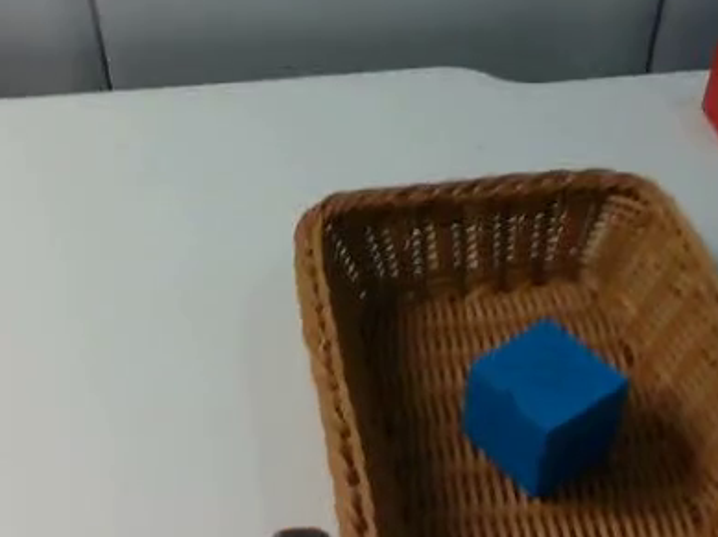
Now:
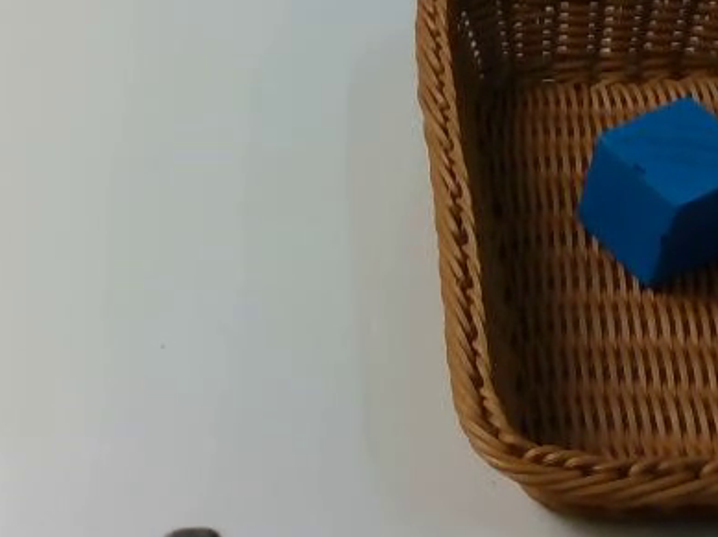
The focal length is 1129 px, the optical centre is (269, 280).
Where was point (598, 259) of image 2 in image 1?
[487, 471]
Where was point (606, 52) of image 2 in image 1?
[473, 266]
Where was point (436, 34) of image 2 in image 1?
[313, 272]
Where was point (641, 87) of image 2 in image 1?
[509, 296]
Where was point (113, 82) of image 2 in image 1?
[14, 324]
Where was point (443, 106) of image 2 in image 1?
[326, 344]
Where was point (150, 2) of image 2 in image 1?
[46, 240]
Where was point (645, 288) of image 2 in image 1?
[532, 498]
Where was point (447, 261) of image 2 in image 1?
[342, 505]
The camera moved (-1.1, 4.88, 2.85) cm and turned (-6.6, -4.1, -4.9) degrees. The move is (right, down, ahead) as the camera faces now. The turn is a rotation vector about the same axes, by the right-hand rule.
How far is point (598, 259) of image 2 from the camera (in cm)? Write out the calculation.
Match in image 1: (487, 471)
Lens distortion: small
Corrected for the turn = (487, 471) rotated by (6.6, 4.1, 4.9) degrees = (557, 363)
Disparity in y = 363 - 259 = 104 px
Pixels from centre = 363 - 280 = 83 px
Depth = (focal length × move down - pixels from centre × move ahead) / disparity = (1129 × 4.88 - 83 × 2.85) / 104 = (5509.52 - 236.55) / 104 = 5272.97 / 104 = 50.7 cm
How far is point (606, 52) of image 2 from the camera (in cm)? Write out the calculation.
Match in image 1: (473, 266)
Lens distortion: small
Corrected for the turn = (473, 266) rotated by (6.6, 4.1, 4.9) degrees = (566, 155)
Disparity in y = 155 - 52 = 103 px
Pixels from centre = 155 - 280 = -125 px
Depth = (focal length × move down - pixels from centre × move ahead) / disparity = (1129 × 4.88 - (-125) × 2.85) / 103 = (5509.52 - (-356.25)) / 103 = 5865.77 / 103 = 56.9 cm
